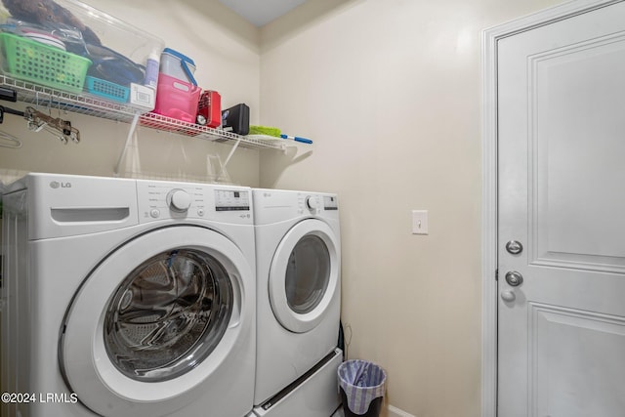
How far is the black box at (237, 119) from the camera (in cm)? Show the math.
Endpoints: (241, 103), (241, 135)
Actual size: about 19.4 cm
Size in pixels = 135 - 103 = 32 px
Focal length: about 270 px
Depth = focal length * actual size / size in pixels = 270 * 19.4 / 32 = 163.7 cm
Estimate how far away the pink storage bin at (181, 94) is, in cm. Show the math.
Endpoints: (156, 91), (199, 102)
Actual size: about 21.7 cm
Size in pixels = sqrt((199 - 156)^2 + (102 - 91)^2) = 44 px
Depth = focal length * actual size / size in pixels = 270 * 21.7 / 44 = 133.2 cm
